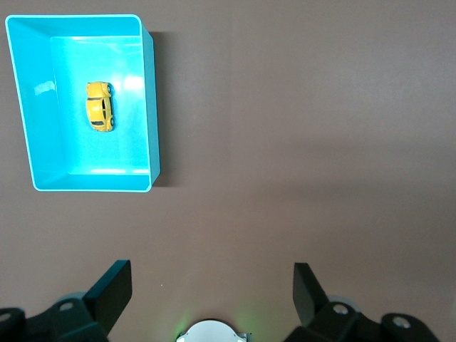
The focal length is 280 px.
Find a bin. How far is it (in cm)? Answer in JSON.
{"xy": [149, 107], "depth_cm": 54.2}
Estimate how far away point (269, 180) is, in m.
0.64
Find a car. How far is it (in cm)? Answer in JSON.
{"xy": [100, 107], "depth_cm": 57.3}
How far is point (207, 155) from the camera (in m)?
0.63
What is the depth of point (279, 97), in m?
0.60
